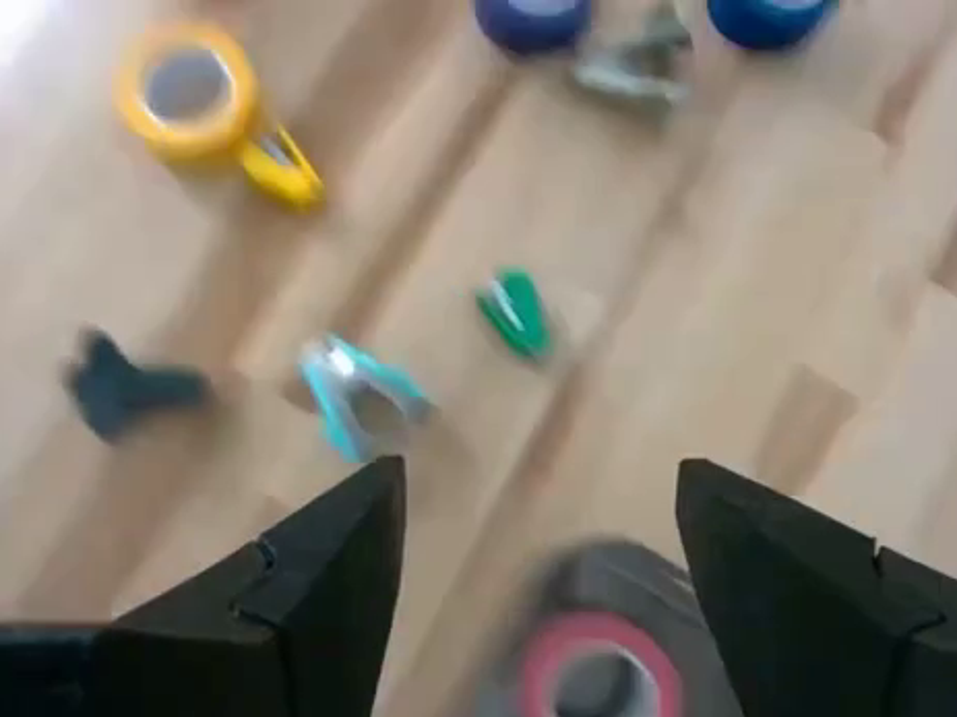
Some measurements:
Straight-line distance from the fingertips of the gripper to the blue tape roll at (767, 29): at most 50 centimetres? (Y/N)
Y
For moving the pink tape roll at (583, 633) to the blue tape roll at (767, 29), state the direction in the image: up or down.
up
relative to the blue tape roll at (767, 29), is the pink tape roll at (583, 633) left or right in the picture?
left
